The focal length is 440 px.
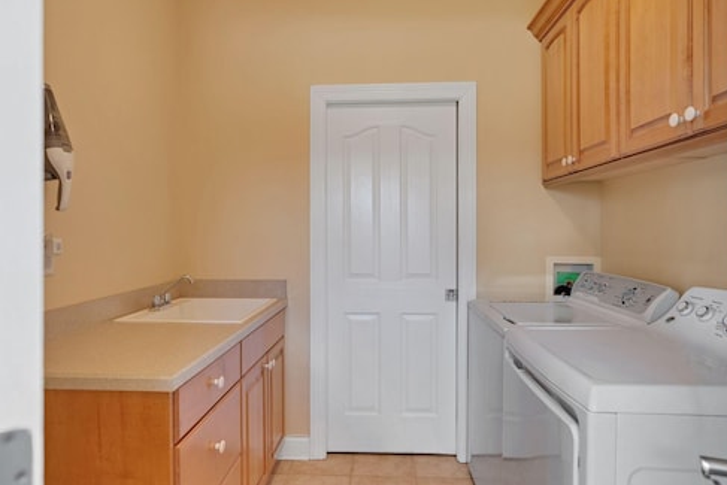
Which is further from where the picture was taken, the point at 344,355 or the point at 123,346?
the point at 344,355

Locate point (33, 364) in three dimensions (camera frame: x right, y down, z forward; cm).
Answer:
(-30, 11, 40)

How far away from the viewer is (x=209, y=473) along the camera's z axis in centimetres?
136

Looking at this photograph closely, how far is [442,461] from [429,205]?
55.4 inches

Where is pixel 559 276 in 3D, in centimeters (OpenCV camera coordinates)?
(105, 18, 236)

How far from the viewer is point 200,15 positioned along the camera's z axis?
7.92ft

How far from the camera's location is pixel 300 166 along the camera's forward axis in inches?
95.0

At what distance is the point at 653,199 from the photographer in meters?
1.89

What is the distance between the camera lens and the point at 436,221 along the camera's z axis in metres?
2.44

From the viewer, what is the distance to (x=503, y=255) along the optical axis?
7.82ft

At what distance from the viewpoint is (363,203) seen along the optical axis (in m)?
2.45

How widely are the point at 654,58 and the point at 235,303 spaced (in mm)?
2053

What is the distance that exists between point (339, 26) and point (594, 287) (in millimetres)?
1890

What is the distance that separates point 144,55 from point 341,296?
158cm

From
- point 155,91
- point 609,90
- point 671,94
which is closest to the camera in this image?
point 671,94

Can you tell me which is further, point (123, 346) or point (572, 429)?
point (123, 346)

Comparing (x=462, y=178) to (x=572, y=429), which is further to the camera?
(x=462, y=178)

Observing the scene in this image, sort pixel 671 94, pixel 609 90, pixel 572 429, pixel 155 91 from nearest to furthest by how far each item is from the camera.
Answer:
pixel 572 429 < pixel 671 94 < pixel 609 90 < pixel 155 91

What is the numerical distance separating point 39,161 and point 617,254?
2.37 m

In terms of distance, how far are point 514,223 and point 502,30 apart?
104cm

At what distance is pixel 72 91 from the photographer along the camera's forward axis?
63.3 inches

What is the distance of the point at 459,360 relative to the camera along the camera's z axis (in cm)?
242

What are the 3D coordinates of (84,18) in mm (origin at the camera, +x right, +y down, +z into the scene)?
(-1086, -872, 1665)
